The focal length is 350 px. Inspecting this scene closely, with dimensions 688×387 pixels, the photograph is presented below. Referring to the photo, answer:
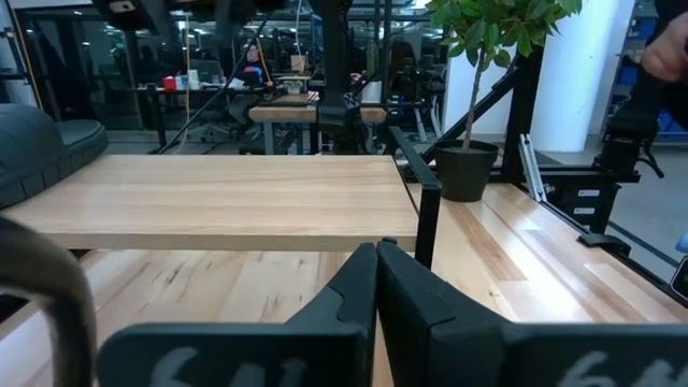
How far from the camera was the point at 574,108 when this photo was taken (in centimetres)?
303.9

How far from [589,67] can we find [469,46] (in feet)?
10.367

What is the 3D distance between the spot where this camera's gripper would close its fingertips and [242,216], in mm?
143

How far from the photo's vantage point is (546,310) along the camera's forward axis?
0.358 metres

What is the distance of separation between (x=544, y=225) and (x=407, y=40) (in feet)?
9.236

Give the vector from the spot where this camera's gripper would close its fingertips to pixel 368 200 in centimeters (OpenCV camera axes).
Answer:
(0.5, -1.7, 13.9)

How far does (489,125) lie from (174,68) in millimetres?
3115

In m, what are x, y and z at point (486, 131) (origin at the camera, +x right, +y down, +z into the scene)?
(0.298, -0.139, 0.741)

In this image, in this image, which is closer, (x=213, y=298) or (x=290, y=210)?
(x=290, y=210)

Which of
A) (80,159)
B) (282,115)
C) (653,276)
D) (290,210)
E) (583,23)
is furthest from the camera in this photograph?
(583,23)

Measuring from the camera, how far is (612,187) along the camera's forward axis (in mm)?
650

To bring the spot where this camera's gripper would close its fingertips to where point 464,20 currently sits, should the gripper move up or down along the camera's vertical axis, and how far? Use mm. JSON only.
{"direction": "up", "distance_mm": 284}

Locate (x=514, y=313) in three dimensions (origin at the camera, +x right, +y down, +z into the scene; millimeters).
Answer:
(171, 119, 354)

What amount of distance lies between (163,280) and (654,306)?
54.3 centimetres

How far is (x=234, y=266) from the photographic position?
1.434 feet

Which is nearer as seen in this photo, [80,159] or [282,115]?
[80,159]

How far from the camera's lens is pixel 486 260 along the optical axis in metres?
0.450

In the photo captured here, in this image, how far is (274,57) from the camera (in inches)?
113.51

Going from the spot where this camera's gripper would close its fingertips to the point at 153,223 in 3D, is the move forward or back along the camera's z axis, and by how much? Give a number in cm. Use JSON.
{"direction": "forward", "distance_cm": 10.5}

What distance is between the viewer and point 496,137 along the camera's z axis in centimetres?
74.8

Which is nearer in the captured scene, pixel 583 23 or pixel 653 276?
pixel 653 276

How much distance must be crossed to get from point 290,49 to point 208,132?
1089mm

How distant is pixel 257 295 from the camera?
38.2cm

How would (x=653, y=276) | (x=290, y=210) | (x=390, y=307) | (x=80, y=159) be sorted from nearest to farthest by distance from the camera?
(x=390, y=307) < (x=290, y=210) < (x=80, y=159) < (x=653, y=276)

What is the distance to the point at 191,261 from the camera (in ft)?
1.459

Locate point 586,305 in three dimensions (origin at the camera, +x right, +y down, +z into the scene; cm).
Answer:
(25.4, 11.5, 36.4)

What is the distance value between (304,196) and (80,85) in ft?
13.317
